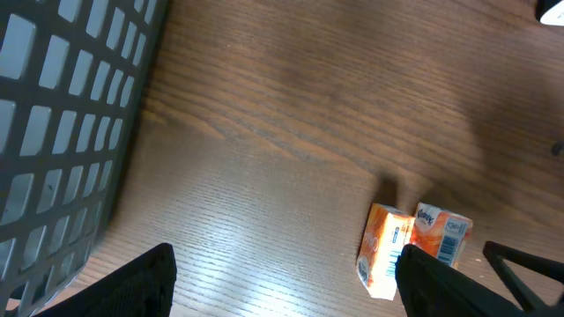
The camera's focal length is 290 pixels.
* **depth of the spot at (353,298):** 12 inches
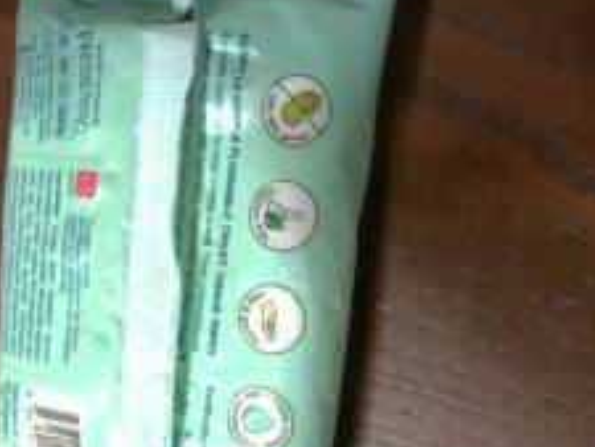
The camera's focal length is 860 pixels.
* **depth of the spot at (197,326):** 6 inches
